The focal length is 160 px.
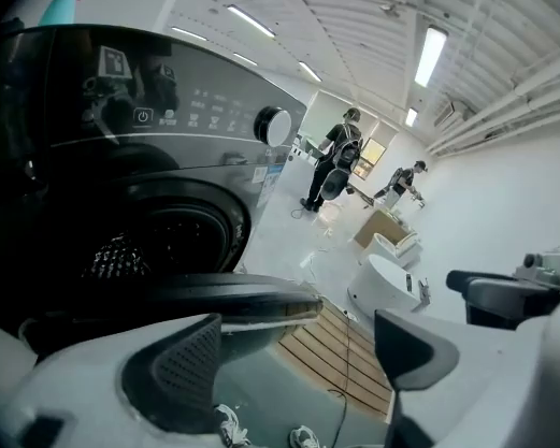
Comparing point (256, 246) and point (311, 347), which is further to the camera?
point (256, 246)

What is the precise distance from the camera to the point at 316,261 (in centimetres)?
173.7

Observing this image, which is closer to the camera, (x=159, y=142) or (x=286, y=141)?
(x=159, y=142)

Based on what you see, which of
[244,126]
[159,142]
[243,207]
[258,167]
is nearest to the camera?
[159,142]

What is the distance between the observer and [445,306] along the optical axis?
2.711 ft

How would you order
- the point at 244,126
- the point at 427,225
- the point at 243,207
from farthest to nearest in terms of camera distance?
1. the point at 427,225
2. the point at 243,207
3. the point at 244,126

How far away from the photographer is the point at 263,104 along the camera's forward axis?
0.22 m

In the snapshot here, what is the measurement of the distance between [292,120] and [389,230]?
2508 millimetres

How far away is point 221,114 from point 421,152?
20.045 feet

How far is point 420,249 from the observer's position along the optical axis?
1.60 meters

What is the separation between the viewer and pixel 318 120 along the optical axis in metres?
5.22

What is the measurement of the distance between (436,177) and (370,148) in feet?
8.34

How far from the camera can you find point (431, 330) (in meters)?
0.05

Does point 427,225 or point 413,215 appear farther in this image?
point 413,215

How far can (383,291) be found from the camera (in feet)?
3.87

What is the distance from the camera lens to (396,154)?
169.73 inches

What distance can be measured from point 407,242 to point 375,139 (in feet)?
14.65

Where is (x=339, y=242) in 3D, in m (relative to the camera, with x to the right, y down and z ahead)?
(0.876, 0.268, 2.298)

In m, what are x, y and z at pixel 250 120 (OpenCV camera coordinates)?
(-0.046, -0.154, 0.225)

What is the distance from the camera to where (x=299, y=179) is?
290.7 centimetres

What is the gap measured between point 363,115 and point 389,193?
3.35 metres

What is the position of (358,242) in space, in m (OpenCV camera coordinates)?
(1.309, 0.297, 2.508)

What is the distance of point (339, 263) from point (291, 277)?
76.2cm
